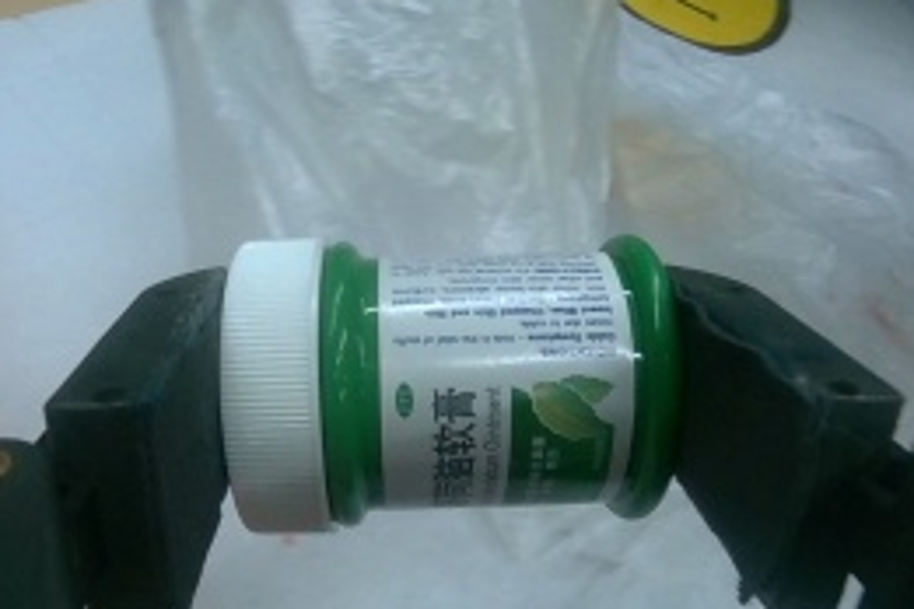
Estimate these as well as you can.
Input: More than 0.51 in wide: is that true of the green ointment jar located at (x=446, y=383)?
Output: Yes.
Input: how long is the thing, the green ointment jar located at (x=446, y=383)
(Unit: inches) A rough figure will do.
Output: 2 in.
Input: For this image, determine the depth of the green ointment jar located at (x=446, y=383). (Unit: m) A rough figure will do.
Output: 0.08 m.
